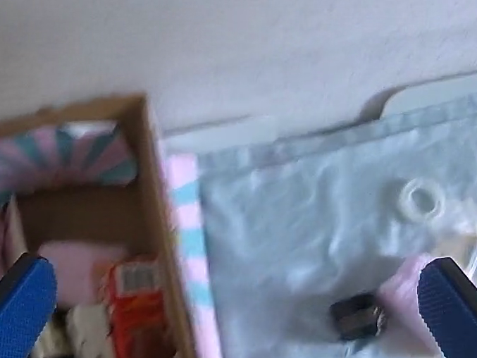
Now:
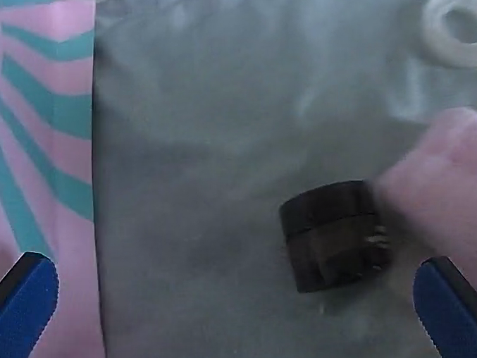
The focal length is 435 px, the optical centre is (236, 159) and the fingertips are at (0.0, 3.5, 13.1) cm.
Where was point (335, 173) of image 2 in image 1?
[354, 288]
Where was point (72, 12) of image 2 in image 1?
[182, 165]
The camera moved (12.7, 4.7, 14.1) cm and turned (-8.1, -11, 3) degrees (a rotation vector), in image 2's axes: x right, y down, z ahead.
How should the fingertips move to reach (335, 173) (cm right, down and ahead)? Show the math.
In image 1: (354, 288)
Lens distortion: too large to triangulate
Depth by eye ~ 20.8 cm
Right of the camera = (x - centre x) * depth / focal length = (335 - 236) * 20.8 / 435 = 4.7 cm
Down from the camera = (y - centre y) * depth / focal length = (173 - 159) * 20.8 / 435 = 0.7 cm
From the fingertips = (right, down, depth) - fingertips = (4.7, 0.7, 20.8) - (0.0, 3.5, 13.1) = (4.7, -2.8, 7.7) cm
Would closing now pinch that exact spot? no
